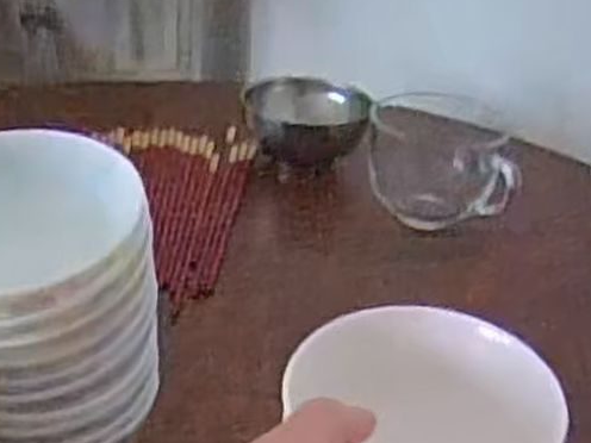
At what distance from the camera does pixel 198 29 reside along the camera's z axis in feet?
5.80

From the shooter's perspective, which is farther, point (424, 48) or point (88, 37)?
point (88, 37)

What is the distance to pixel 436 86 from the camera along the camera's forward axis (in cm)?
134.7

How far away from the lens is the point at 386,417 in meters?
0.36

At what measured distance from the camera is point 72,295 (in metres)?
0.36

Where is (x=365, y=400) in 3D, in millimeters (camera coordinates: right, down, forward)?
(27, 69, 368)

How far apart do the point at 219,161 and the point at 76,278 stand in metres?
0.45

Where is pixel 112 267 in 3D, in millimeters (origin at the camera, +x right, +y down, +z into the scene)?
(-73, 18, 378)

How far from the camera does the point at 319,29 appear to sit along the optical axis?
154.8cm

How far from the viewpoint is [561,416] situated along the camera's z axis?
0.36m

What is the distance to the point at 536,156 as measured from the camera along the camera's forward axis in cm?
84.3

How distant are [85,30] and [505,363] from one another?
146.7cm

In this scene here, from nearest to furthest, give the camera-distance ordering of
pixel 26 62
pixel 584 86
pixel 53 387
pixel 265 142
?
pixel 53 387
pixel 265 142
pixel 584 86
pixel 26 62

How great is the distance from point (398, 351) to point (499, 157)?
34.9 centimetres

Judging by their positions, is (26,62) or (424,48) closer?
(424,48)

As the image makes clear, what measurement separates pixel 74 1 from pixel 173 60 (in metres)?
0.21

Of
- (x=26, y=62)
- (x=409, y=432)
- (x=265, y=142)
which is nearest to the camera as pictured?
(x=409, y=432)

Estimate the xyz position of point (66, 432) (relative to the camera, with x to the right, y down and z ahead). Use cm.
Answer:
(-10.1, 9.3, 41.5)

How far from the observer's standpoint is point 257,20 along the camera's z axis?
5.918ft

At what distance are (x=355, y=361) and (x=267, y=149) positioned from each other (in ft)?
1.39

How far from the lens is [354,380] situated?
1.231ft

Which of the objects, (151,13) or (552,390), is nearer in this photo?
(552,390)

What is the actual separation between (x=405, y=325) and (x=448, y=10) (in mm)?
987
